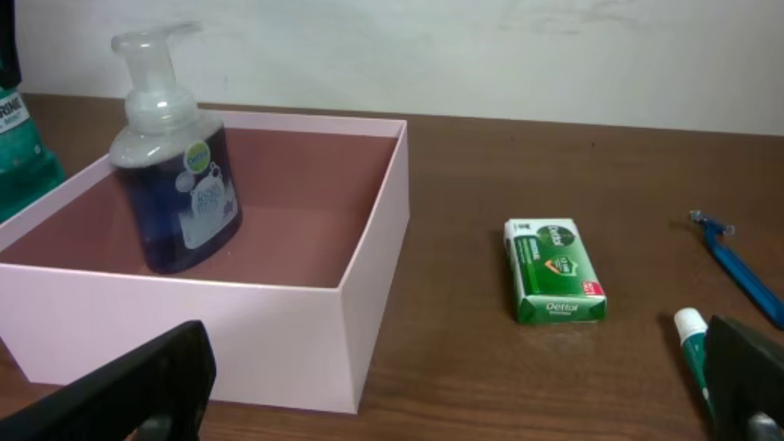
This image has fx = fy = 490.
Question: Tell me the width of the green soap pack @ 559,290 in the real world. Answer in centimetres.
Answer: 5.3 cm

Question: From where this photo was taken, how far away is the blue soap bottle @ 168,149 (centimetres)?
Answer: 31.9 cm

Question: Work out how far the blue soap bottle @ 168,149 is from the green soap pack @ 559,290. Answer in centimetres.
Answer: 27.2 cm

